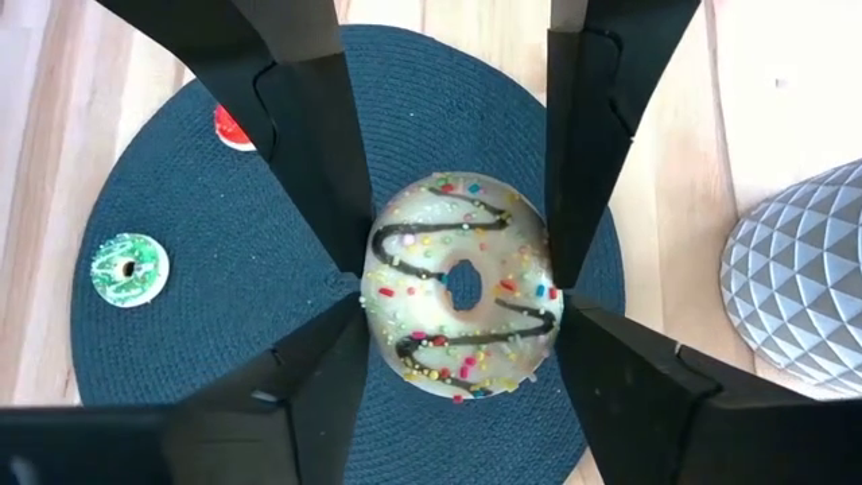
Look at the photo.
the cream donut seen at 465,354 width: 40 millimeters
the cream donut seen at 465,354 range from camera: 88 millimeters
